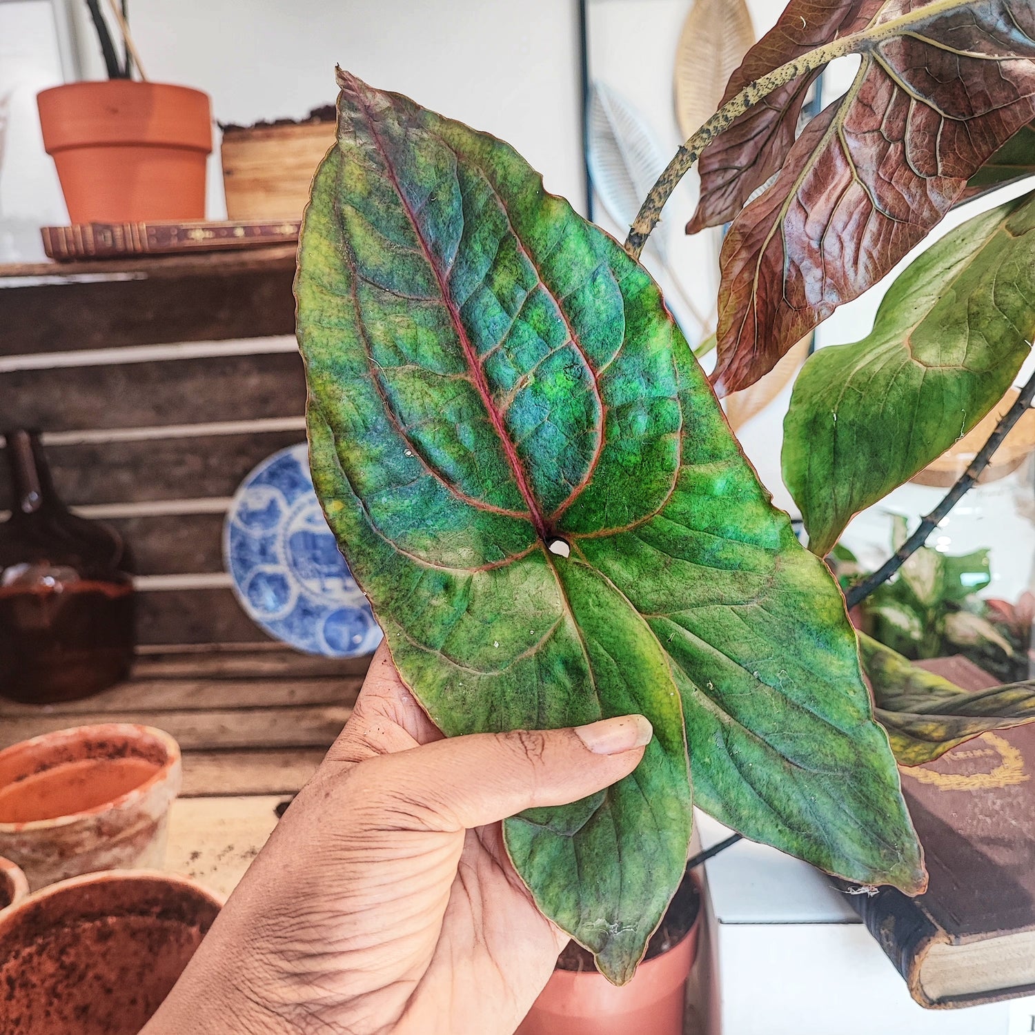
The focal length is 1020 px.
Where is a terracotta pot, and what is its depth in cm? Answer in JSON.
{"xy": [127, 149], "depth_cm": 75.2}
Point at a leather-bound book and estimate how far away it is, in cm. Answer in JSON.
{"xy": [163, 238], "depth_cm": 74.2}
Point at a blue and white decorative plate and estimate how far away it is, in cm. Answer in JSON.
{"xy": [293, 562], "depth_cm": 92.3}
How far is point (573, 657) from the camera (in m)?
0.378
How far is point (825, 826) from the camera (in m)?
0.365
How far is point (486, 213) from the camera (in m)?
0.359
